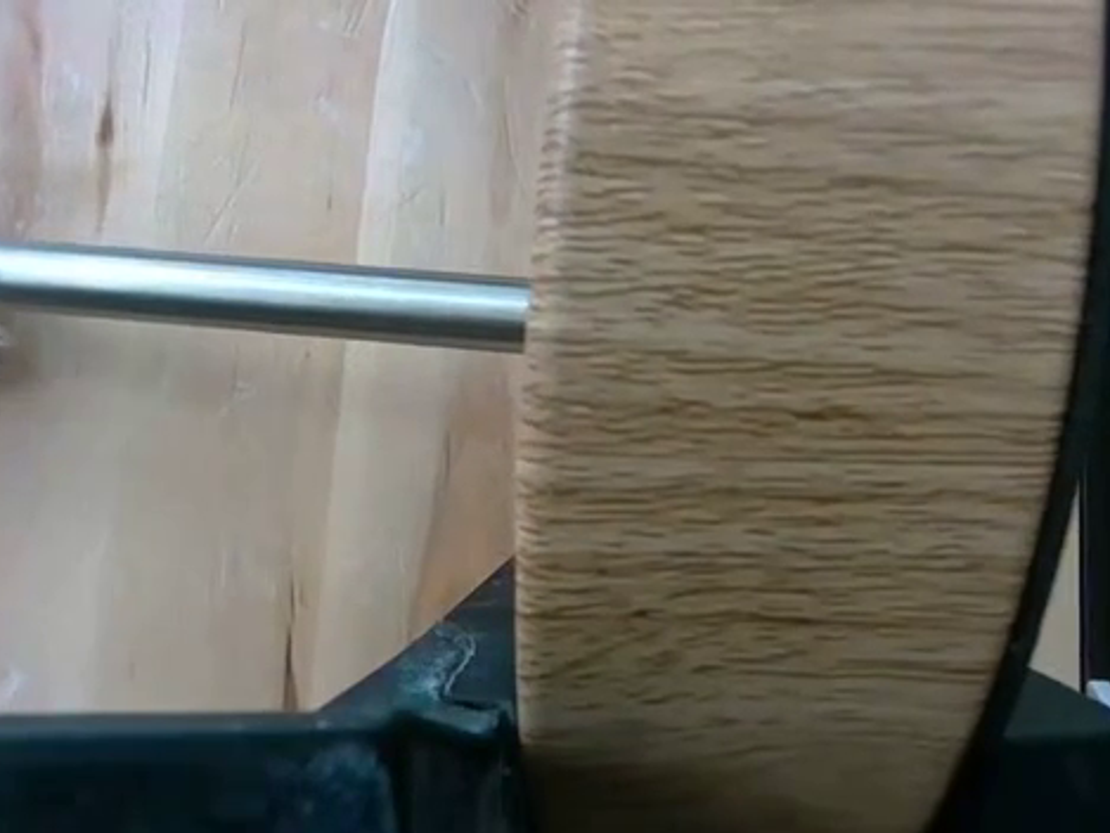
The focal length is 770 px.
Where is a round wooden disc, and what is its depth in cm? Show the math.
Location: (796, 356)
Endpoints: (523, 401), (1058, 444)
Span in the image = sqrt((1058 - 523)**2 + (444 - 401)**2) = 537 px
Physical span ~ 4.0 cm
Depth = focal length * physical span / span in the image = 770 * 4.0 / 537 = 5.7 cm
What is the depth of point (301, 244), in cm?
17.8
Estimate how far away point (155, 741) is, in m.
0.035
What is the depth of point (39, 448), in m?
0.164
